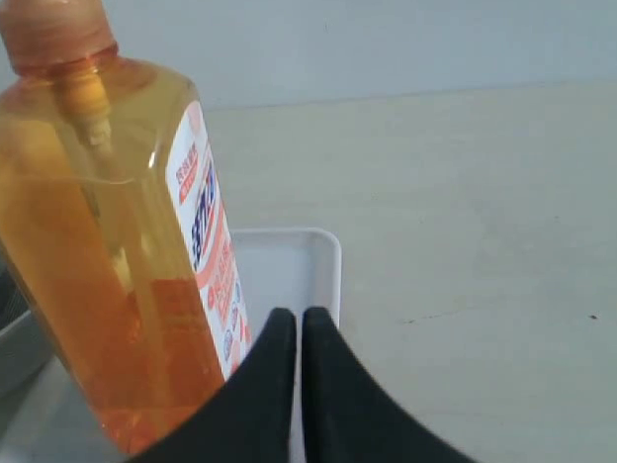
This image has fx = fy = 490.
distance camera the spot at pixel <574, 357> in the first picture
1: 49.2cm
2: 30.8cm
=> 2
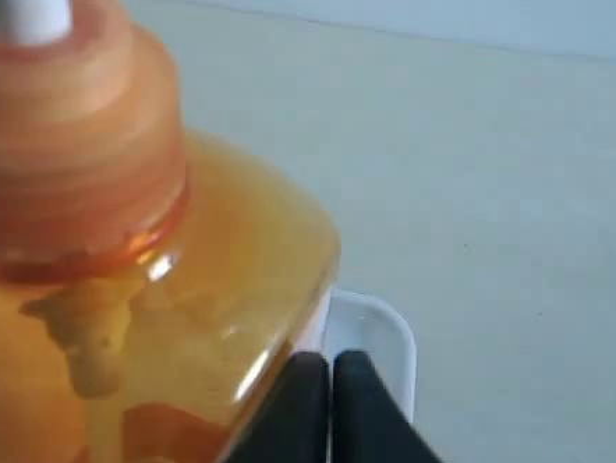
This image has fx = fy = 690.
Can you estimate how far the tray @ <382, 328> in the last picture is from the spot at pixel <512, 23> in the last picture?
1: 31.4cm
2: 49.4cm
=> 1
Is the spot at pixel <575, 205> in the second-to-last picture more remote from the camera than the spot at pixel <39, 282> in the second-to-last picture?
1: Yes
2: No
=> 1
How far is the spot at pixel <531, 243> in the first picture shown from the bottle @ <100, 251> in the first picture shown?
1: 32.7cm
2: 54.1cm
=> 1
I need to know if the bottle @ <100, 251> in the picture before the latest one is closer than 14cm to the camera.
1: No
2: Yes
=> 1
